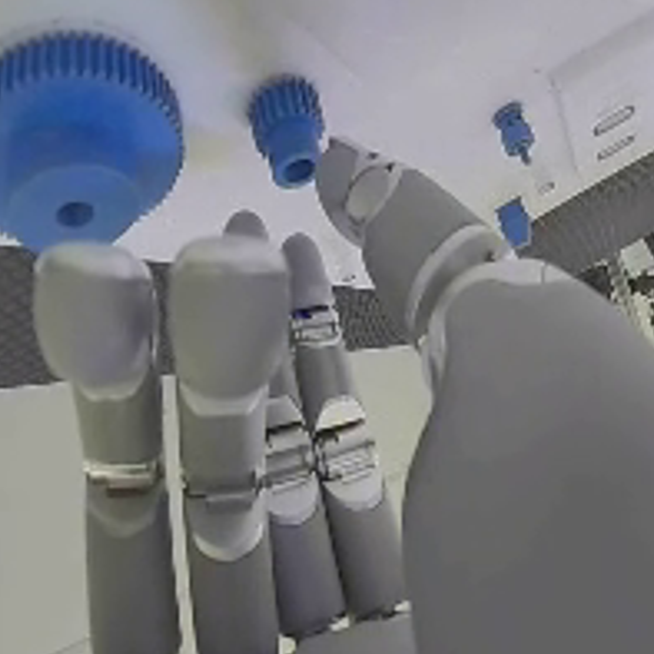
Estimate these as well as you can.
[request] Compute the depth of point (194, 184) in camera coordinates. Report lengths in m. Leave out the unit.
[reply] 0.155
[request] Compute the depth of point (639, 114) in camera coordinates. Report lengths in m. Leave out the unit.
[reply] 0.192
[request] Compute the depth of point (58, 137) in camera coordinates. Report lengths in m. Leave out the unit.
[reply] 0.090
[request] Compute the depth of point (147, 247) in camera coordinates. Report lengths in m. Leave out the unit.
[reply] 0.180
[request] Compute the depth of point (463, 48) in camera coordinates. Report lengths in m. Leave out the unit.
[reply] 0.132
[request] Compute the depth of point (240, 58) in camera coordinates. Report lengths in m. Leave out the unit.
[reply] 0.113
